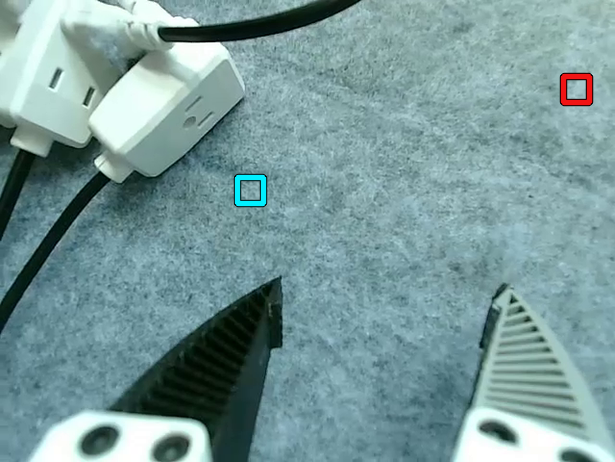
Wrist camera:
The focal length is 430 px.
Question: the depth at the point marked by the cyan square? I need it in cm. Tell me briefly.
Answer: Close to 15.3 centimetres.

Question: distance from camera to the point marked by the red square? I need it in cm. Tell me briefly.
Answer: Maybe 14.9 centimetres.

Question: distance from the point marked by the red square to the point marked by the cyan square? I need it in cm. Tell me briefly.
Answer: Best guess: 11.8 centimetres.

